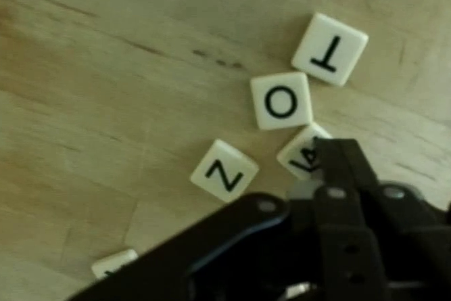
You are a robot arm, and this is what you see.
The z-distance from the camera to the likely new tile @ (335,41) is 6.3 inches.
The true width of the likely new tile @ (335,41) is 0.8 inches.
